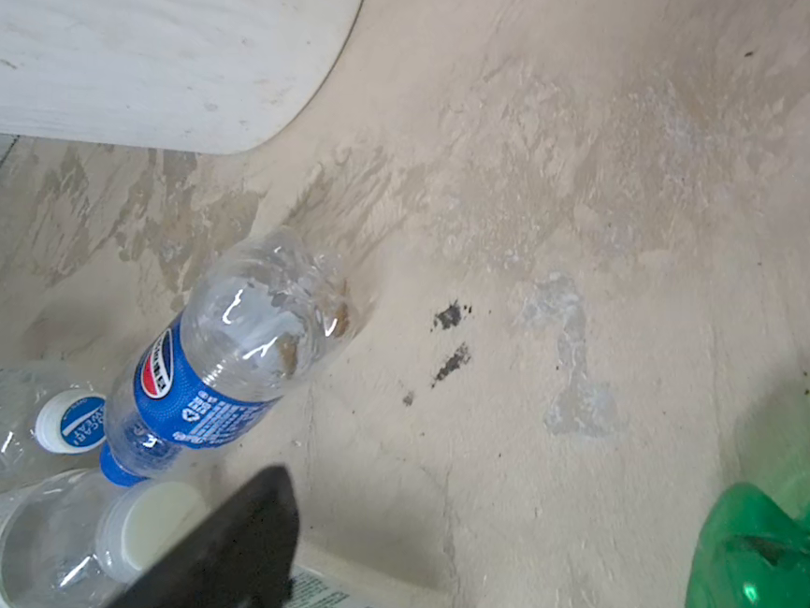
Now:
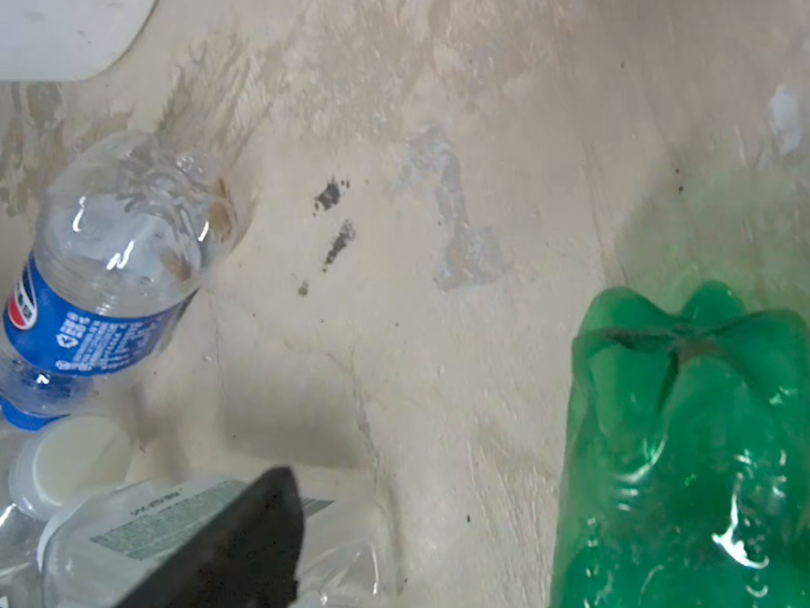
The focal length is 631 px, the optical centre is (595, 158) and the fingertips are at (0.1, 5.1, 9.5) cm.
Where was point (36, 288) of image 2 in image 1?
[174, 362]
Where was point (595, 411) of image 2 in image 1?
out of view
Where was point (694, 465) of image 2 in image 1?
out of view
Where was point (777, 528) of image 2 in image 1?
out of view
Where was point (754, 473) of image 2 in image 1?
out of view
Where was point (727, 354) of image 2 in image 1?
out of view
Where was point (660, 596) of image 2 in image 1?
out of view
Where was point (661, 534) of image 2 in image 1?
out of view
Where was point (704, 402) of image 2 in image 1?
out of view
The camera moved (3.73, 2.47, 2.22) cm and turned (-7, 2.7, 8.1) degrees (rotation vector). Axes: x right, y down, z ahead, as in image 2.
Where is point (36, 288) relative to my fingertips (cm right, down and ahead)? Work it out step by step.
In image 1: (174, 362)
Lens distortion: small
Corrected for the turn = (174, 362) rotated by (7, -2.7, -8.1) degrees = (174, 343)
Disparity in x = 174 - 36 = 138 px
Pixels from centre = 174 - 595 = -421 px
Depth = (focal length * move right - pixels from centre * move ahead) / disparity = (631 * 3.73 - (-421) * 2.22) / 138 = (2353.63 - (-934.62)) / 138 = 3288.25 / 138 = 23.8 cm
Right of the camera: about -21.2 cm
Down from the camera: about 4.6 cm
From the fingertips = (right, down, depth) - fingertips = (-21.2, 4.6, 23.8) - (0.1, 5.1, 9.5) = (-21.3, -0.5, 14.3) cm
Between the fingers? no
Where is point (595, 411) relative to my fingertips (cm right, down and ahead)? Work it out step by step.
In image 1: out of view, so can't triangulate
Depth: about 13.8 cm
Right of the camera: about 0.0 cm
Down from the camera: about 5.2 cm
From the fingertips = (right, down, depth) - fingertips = (0.0, 5.2, 13.8) - (0.1, 5.1, 9.5) = (-0.1, 0.1, 4.3) cm
Between the fingers? no
